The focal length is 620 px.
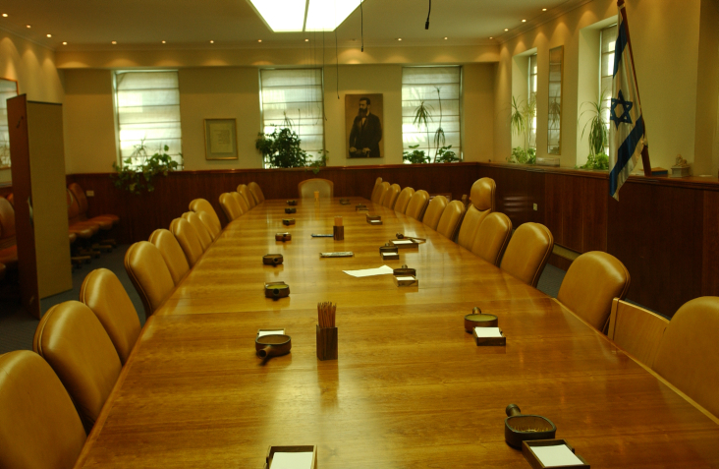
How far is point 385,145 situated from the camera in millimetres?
10180

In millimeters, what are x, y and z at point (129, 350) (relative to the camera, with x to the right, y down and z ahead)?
(-816, 410, 2186)

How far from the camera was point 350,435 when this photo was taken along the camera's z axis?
129cm

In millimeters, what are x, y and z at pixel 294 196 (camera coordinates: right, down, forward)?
(-1037, -608, 9797)

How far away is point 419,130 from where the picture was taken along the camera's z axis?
10391 mm

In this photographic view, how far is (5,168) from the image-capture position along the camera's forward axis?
25.0 feet

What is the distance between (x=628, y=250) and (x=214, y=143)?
22.4 ft

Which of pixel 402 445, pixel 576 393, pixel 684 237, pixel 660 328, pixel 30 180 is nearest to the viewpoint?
pixel 402 445

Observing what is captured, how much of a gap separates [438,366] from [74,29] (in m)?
8.08

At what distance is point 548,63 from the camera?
796 centimetres

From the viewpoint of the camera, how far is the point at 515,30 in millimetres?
8875

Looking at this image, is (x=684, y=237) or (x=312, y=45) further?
(x=312, y=45)

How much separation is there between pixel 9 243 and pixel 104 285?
555 cm

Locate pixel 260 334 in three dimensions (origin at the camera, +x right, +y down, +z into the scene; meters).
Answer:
(-0.31, 0.31, 1.92)

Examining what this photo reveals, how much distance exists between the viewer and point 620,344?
6.42 ft

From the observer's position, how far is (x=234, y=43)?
31.1 feet

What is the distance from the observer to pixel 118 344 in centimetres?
208

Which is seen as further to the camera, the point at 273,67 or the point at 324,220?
the point at 273,67

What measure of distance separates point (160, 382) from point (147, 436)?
0.31m

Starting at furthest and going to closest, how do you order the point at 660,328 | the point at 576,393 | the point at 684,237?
the point at 684,237 > the point at 660,328 > the point at 576,393

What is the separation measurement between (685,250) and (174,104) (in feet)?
26.4

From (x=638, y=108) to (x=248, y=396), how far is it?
12.8ft

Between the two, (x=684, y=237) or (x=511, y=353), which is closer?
(x=511, y=353)
